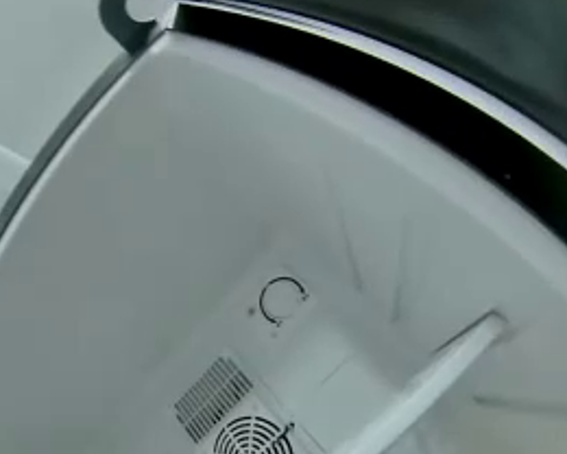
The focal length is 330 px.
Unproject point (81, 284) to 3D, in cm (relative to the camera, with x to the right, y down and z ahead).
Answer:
(-13.4, 3.1, 19.8)

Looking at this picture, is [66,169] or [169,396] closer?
[66,169]

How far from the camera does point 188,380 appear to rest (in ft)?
0.97

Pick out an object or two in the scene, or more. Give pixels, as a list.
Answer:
- shelf bar [402, 407]

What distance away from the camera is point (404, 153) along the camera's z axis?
0.10 metres

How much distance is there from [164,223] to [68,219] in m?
0.07

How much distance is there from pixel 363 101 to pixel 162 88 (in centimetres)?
11.5

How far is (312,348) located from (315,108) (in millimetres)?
216

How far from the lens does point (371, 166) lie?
0.12 metres

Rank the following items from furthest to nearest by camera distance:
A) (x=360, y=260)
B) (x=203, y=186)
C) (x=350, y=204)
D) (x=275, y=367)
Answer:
1. (x=275, y=367)
2. (x=203, y=186)
3. (x=360, y=260)
4. (x=350, y=204)

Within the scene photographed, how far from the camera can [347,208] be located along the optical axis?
158 mm

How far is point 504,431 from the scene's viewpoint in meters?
0.17

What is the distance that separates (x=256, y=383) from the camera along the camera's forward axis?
276 mm

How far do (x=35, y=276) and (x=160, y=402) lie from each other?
19.9 centimetres

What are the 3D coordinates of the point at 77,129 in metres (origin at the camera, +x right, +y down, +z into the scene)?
(-0.104, -0.056, 0.161)

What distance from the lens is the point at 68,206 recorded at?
0.557 feet

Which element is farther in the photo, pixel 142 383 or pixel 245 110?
pixel 142 383

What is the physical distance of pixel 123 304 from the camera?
0.23 metres
